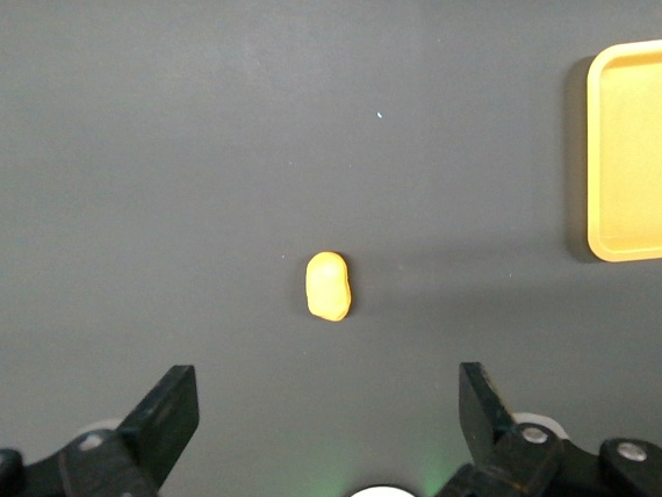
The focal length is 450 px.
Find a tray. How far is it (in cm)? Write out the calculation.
Pixel: (657, 91)
Edges: (656, 41), (656, 257)
Span in the image = 257 - 41 = 216 px
Physical span ≈ 26.2 cm
Depth = focal length · physical span / span in the image = 450 · 26.2 / 216 = 54.6 cm
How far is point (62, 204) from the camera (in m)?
0.609
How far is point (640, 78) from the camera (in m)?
0.547
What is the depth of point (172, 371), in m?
0.144
